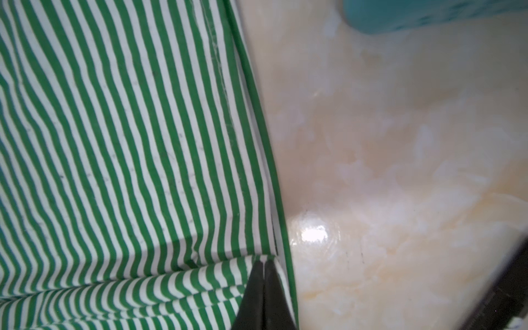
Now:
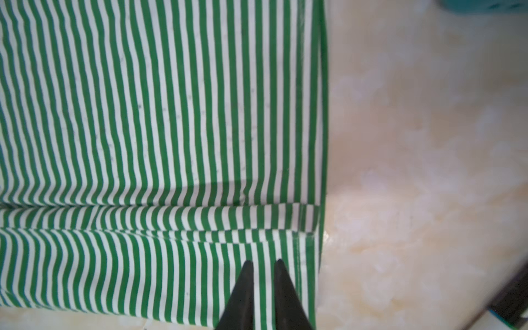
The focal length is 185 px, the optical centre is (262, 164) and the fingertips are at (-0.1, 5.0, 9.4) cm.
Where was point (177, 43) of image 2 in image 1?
[85, 101]
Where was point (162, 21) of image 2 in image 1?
[61, 79]
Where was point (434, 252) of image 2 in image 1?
[392, 286]
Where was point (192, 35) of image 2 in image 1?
[99, 88]
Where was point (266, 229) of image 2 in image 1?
[223, 288]
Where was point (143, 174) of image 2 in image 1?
[84, 247]
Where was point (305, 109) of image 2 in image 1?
[241, 146]
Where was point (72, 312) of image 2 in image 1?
out of view
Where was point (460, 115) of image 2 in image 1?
[394, 141]
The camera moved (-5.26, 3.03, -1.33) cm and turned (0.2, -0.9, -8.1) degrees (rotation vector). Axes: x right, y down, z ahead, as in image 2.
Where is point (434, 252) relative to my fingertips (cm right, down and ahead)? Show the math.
In image 1: (392, 286)
Lens distortion: small
Corrected for the turn = (392, 286) rotated by (-0.2, 0.9, 8.1) degrees = (378, 306)
Shift in x = 378 − 434 = -56 px
Pixels from centre = 378 − 262 = 116 px
Depth = (focal length × move right − pixels from centre × move ahead) / shift = (185 × (-5.26) − 116 × (-1.33)) / (-56) = (-973.1 − (-154.28)) / (-56) = -818.82 / (-56) = 14.6 cm
Right of the camera ≈ 13.6 cm
Down from the camera ≈ 6.5 cm
From the fingertips = (right, down, depth) − fingertips = (13.6, 6.5, 14.6) − (-0.1, 5.0, 9.4) = (13.7, 1.5, 5.2) cm
Would the fingertips close on that exact spot? no
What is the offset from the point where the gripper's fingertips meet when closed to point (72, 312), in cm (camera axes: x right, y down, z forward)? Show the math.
In image 1: out of view, so can't triangulate
Depth by eye ≈ 17.3 cm
Right of the camera ≈ -17.9 cm
Down from the camera ≈ 13.0 cm
From the fingertips = (right, down, depth) − fingertips = (-17.9, 13.0, 17.3) − (-0.1, 5.0, 9.4) = (-17.8, 8.0, 7.9) cm
Would the fingertips close on that exact spot? no
